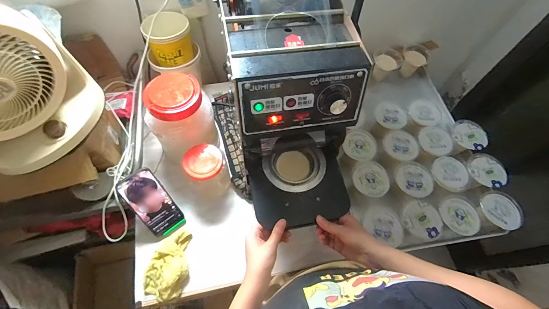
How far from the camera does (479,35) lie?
3.621ft

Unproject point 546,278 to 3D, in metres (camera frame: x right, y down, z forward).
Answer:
(1.094, 0.500, 1.090)

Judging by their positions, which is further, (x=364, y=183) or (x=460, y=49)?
(x=460, y=49)

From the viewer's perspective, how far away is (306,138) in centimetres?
53.8

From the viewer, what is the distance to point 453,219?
2.057 ft

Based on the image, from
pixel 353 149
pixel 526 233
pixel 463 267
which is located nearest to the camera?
pixel 353 149

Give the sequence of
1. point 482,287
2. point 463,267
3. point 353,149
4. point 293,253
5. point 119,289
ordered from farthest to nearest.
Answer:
1. point 463,267
2. point 119,289
3. point 353,149
4. point 293,253
5. point 482,287

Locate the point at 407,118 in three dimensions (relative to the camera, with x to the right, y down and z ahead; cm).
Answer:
(37.1, -10.1, 75.8)

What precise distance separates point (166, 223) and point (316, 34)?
0.515 meters

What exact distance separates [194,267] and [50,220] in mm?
555

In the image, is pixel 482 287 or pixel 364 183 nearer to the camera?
pixel 482 287

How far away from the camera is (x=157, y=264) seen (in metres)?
0.610

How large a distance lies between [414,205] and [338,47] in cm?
42.4

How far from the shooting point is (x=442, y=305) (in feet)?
0.875

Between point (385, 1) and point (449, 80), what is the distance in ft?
1.950

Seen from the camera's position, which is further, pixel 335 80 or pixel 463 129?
pixel 463 129

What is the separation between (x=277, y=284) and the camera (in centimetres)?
53.2

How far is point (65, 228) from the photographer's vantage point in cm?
88.3

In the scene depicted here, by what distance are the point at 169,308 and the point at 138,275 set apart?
0.542 m

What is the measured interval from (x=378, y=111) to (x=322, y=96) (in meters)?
0.399

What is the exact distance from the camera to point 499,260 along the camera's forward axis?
1.244 metres

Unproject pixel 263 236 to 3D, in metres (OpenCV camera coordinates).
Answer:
(-0.020, 0.150, 0.498)

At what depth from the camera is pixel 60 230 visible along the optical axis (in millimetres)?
864
